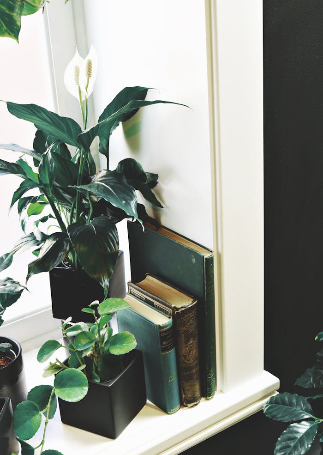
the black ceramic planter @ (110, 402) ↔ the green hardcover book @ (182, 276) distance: 23 cm
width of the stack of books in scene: 15 cm
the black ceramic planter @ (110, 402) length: 13 cm
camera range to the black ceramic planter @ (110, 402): 106 cm
